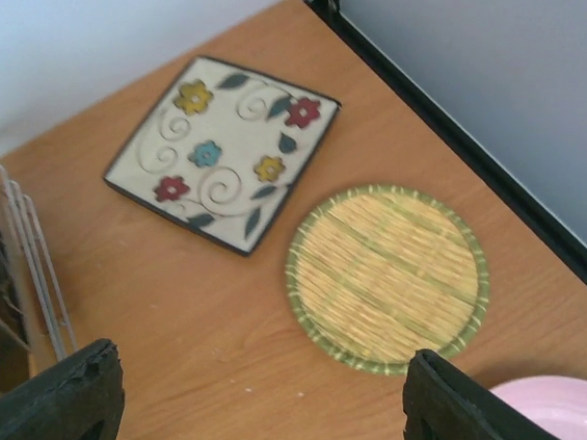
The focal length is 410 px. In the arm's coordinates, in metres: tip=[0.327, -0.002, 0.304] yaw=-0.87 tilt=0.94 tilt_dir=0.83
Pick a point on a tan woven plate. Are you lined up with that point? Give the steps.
Tan woven plate: pixel (388, 272)
Spot straight below the gripper: (327, 400)
Error right in the picture: about 0.065 m
Error up in the picture: about 0.111 m
Picture right, in the arm's axes = (cos(yaw), sin(yaw)) = (cos(-0.87), sin(-0.87)) = (0.645, -0.764)
Picture up, in the arm's axes = (-sin(yaw), cos(yaw)) = (0.764, 0.645)
Move = error right * picture right + error up * picture up = 0.065 * (0.645, -0.764) + 0.111 * (0.764, 0.645) = (0.127, 0.022) m
New position = tip + move = (0.327, -0.002) + (0.127, 0.022) = (0.454, 0.020) m
Distance to move = sqrt(0.127^2 + 0.022^2) = 0.129 m
Lined up (within 0.02 m)? 0.129 >= 0.02, so no
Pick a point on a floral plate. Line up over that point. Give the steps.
Floral plate: pixel (216, 157)
Spot straight below the gripper: (327, 400)
Error right in the picture: about -0.108 m
Error up in the picture: about 0.257 m
Picture right, in the arm's axes = (cos(yaw), sin(yaw)) = (cos(-0.87), sin(-0.87)) = (0.645, -0.764)
Picture up, in the arm's axes = (-sin(yaw), cos(yaw)) = (0.764, 0.645)
Move = error right * picture right + error up * picture up = -0.108 * (0.645, -0.764) + 0.257 * (0.764, 0.645) = (0.127, 0.248) m
New position = tip + move = (0.327, -0.002) + (0.127, 0.248) = (0.454, 0.246) m
Distance to move = sqrt(0.127^2 + 0.248^2) = 0.279 m
Lined up already (within 0.02 m)? 0.279 >= 0.02, so no
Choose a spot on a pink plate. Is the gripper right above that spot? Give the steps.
Pink plate: pixel (558, 404)
Spot straight below the gripper: (327, 400)
Error right in the picture: about 0.176 m
Error up in the picture: about -0.005 m
Picture right, in the arm's axes = (cos(yaw), sin(yaw)) = (cos(-0.87), sin(-0.87)) = (0.645, -0.764)
Picture up, in the arm's axes = (-sin(yaw), cos(yaw)) = (0.764, 0.645)
Move = error right * picture right + error up * picture up = 0.176 * (0.645, -0.764) + (-0.005) * (0.764, 0.645) = (0.110, -0.138) m
New position = tip + move = (0.327, -0.002) + (0.110, -0.138) = (0.437, -0.140) m
Distance to move = sqrt(0.110^2 + (-0.138)^2) = 0.176 m
Lined up (within 0.02 m)? 0.176 >= 0.02, so no
